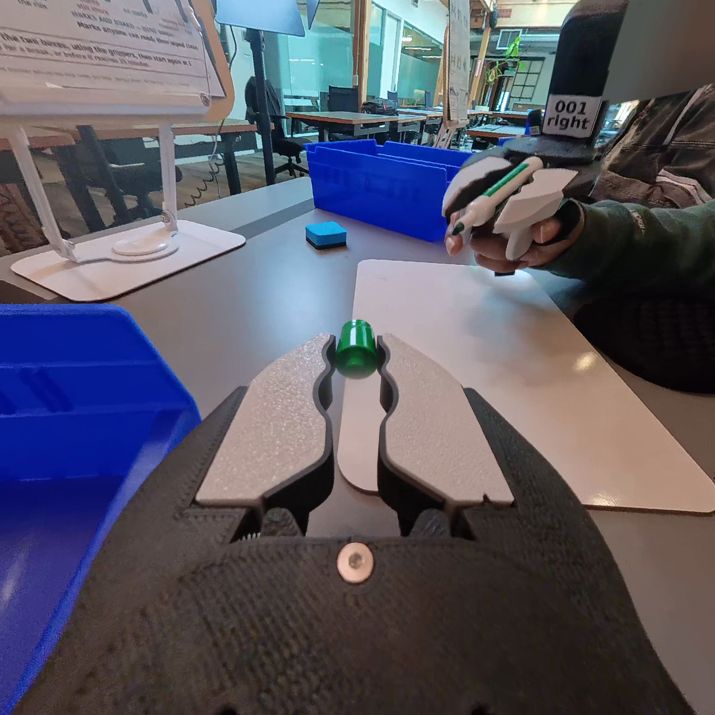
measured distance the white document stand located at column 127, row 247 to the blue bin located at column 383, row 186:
15 in.
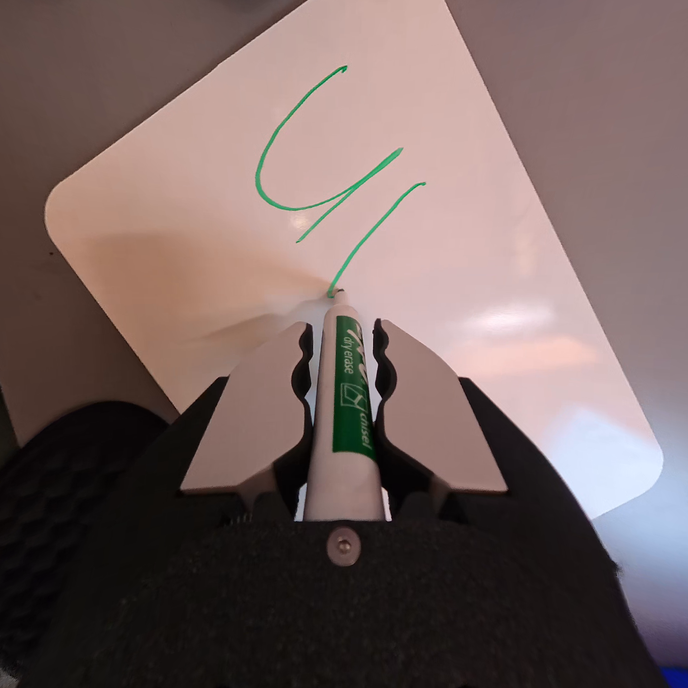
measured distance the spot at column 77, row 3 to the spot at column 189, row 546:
10 in.
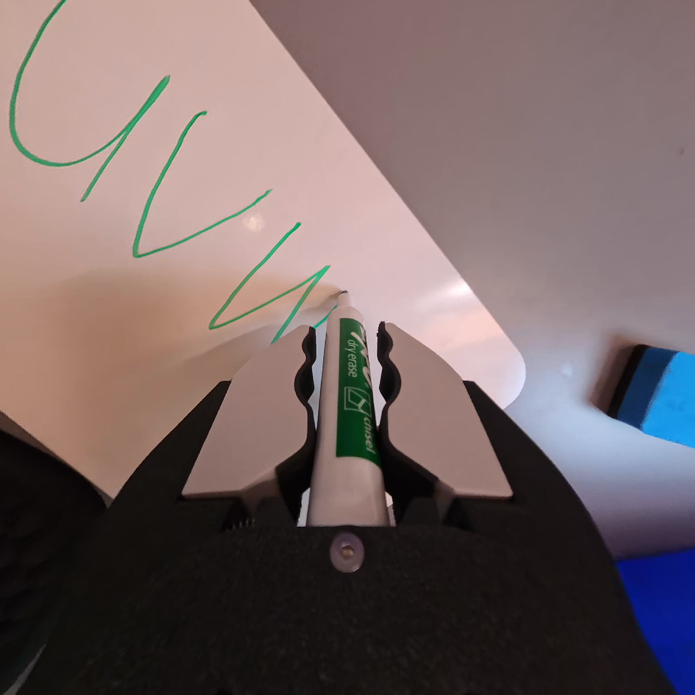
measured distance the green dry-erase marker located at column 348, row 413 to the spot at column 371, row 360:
3 in.
